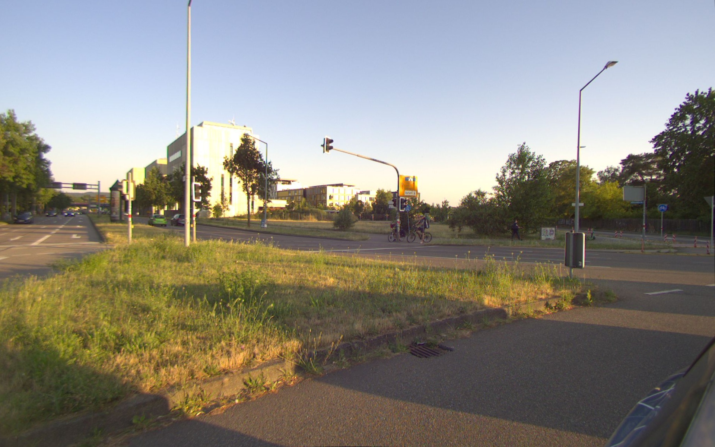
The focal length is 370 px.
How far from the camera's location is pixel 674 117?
53.4m

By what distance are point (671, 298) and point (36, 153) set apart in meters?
60.4

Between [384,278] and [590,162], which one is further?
[590,162]

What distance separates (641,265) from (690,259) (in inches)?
177

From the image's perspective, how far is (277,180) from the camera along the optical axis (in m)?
44.7

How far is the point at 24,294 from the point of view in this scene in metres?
5.64

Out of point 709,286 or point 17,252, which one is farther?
point 17,252

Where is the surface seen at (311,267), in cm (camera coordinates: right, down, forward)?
(-103, 115, 913)

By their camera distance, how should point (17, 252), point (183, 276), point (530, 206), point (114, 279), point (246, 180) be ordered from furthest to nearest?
point (246, 180), point (530, 206), point (17, 252), point (183, 276), point (114, 279)

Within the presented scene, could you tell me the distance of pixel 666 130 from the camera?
184 ft

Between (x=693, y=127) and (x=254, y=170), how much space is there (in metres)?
58.8

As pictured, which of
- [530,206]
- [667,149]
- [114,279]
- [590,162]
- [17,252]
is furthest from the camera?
[590,162]

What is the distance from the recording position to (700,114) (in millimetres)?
48158

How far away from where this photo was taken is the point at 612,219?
214 ft

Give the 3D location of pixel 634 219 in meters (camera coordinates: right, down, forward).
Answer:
(44.83, 0.08, 58.81)

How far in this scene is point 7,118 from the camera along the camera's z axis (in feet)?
150

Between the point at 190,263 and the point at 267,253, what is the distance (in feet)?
10.6

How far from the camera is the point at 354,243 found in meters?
23.2

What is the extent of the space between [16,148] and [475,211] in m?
52.3

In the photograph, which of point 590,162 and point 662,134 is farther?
point 590,162

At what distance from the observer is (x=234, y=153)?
43.0 metres

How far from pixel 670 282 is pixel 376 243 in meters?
15.6

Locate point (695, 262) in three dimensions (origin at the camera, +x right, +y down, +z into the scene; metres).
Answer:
(13.37, 1.61, 14.44)
